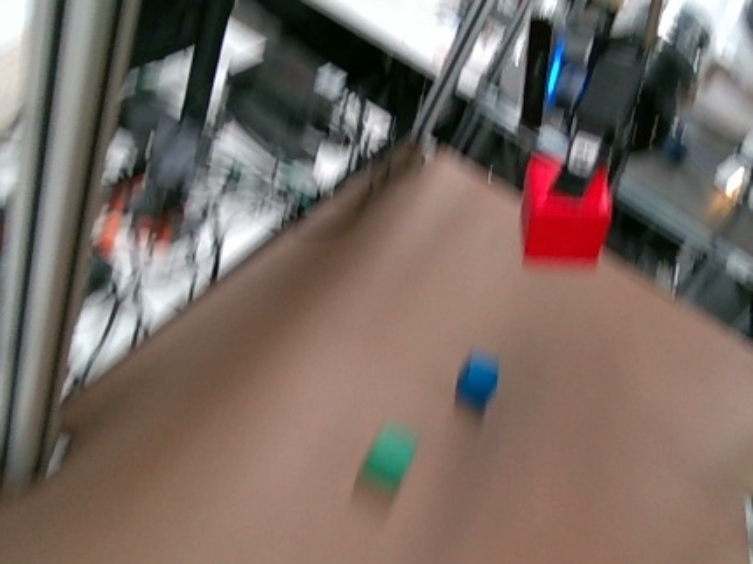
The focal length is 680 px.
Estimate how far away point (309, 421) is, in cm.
87.5
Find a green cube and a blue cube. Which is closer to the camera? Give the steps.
Green cube: pixel (389, 458), depth ≈ 85.6 cm
Blue cube: pixel (478, 372), depth ≈ 104.0 cm
Compare the depths: 85.6 < 104.0
Closer: green cube
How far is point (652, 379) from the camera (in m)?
1.36
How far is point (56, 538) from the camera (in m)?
0.63
